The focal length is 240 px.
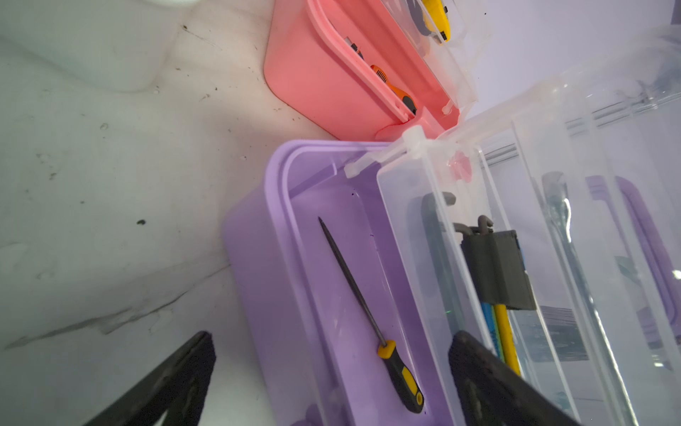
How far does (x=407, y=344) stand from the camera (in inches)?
8.89

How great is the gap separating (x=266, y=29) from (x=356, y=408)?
0.973ft

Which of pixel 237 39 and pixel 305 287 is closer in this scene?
pixel 305 287

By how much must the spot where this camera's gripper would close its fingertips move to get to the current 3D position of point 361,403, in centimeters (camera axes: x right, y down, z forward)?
(1.8, 8.4, 8.1)

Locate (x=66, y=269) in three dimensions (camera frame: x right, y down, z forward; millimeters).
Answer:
(-108, 22, 95)

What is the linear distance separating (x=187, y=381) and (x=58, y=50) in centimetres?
13.2

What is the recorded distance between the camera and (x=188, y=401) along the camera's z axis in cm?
8.1

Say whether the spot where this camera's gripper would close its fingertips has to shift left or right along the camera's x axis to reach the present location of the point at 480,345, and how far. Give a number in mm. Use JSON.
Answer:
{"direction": "right", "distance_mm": 50}

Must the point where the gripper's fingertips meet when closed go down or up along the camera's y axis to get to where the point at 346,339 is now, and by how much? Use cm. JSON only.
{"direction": "down", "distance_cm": 4.4}

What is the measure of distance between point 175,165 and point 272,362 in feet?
0.369

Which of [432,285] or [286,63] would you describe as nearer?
[432,285]

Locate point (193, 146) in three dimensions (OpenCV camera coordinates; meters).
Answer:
(-0.085, -0.035, 0.141)

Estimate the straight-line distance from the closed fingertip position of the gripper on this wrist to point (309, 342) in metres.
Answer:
0.011

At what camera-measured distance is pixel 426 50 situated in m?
0.282

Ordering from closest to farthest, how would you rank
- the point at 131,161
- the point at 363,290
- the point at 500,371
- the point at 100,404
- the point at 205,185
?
1. the point at 500,371
2. the point at 100,404
3. the point at 131,161
4. the point at 205,185
5. the point at 363,290

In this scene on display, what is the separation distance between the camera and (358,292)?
20.5 cm

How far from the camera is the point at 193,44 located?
15.7 cm

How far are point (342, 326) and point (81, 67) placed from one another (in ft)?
0.668

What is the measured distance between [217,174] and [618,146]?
2.917 feet

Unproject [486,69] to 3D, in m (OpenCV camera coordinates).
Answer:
(0.316, -0.277, 0.501)

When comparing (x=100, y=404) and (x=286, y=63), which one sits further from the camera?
(x=286, y=63)

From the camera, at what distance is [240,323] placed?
13.5 centimetres

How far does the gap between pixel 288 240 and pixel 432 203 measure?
0.066 metres

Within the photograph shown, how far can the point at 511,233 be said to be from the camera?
5.72 inches

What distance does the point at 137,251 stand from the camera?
11.1 cm

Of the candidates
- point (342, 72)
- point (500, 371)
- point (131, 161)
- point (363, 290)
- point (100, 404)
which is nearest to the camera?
point (500, 371)

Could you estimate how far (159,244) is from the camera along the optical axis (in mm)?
118
